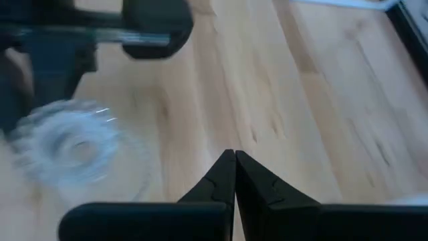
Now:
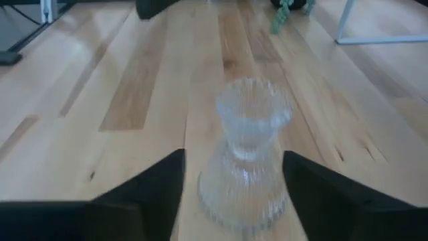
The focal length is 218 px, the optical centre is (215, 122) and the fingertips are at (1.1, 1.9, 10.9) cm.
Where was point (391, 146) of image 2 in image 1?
[292, 126]
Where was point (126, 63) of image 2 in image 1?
out of view
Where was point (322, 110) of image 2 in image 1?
[245, 87]
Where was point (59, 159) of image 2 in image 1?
out of view
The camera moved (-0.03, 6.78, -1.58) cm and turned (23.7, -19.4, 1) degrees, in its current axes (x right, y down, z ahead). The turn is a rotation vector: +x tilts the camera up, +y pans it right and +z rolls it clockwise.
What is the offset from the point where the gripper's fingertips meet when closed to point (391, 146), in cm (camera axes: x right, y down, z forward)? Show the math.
Match in image 1: (292, 126)
Lens distortion: small
Without the rotation = (292, 126) rotated by (-23.7, 19.4, -1) degrees = (409, 233)
Shift in y = 233 − 146 = 87 px
Pixels from centre = 233 − 122 = 111 px
Depth = (focal length × move down − pixels from centre × move ahead) / shift = (218 × 6.78 − 111 × (-1.58)) / 87 = (1478.04 − (-175.38)) / 87 = 1653.42 / 87 = 19.0 cm
Right of the camera ≈ 15.5 cm
Down from the camera ≈ 2.2 cm
Offset = (right, down, depth) − fingertips = (15.5, 2.2, 19.0) − (1.1, 1.9, 10.9) = (14.4, 0.3, 8.1) cm
Is that point where the fingertips would close? no
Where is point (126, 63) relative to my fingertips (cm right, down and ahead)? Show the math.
Match in image 1: out of view, so can't triangulate
Depth by eye ≈ 30.4 cm
Right of the camera = (x − centre x) × depth / focal length = (126 − 215) × 30.4 / 218 = -12.4 cm
Down from the camera = (y − centre y) × depth / focal length = (63 − 122) × 30.4 / 218 = -8.2 cm
Offset = (right, down, depth) − fingertips = (-12.4, -8.2, 30.4) − (1.1, 1.9, 10.9) = (-13.5, -10.1, 19.5) cm
Is that point where the fingertips would close? no
